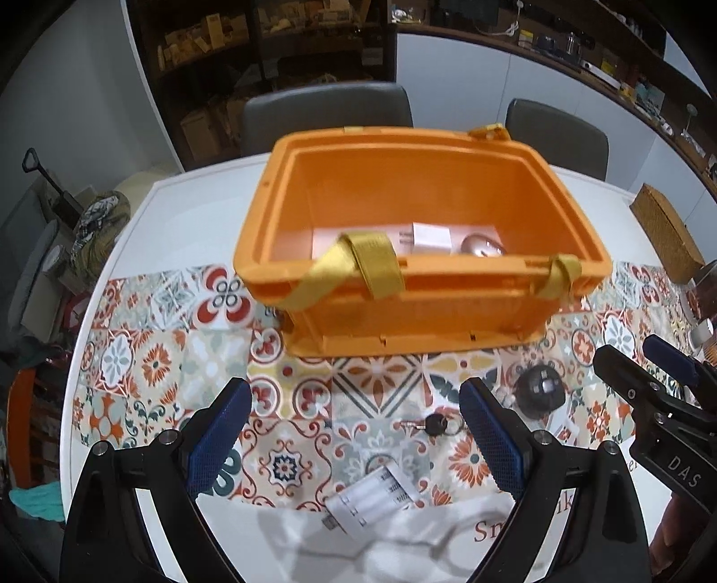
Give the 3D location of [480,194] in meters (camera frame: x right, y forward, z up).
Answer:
(0.155, 0.297, 0.137)

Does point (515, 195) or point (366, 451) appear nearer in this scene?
point (366, 451)

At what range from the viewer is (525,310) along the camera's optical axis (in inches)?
8.59

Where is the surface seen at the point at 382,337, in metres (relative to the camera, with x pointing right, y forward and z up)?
(0.027, 0.266, -0.031)

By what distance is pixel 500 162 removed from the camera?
25.3 centimetres

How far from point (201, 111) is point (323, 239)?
986mm

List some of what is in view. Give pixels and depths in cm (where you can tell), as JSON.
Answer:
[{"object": "black-headed key", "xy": [435, 424], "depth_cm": 23.5}, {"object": "orange crate", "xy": [421, 332], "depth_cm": 26.1}, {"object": "jar", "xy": [704, 292]}, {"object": "white box", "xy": [433, 238], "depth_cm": 30.3}, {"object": "white battery holder", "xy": [377, 498], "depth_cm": 20.2}, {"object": "black round gadget", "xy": [540, 388], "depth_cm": 22.2}]

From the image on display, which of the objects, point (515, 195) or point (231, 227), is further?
point (231, 227)

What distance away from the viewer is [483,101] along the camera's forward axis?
0.673 meters

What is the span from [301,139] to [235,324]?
21.8cm

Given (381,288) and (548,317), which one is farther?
(548,317)

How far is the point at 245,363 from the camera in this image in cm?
27.8

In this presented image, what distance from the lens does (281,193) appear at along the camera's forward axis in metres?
0.213

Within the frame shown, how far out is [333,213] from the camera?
0.329 metres

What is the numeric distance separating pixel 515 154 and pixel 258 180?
0.416m

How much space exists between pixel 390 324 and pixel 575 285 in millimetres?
164

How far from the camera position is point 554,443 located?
2.39 inches

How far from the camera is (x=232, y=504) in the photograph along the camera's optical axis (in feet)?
0.660
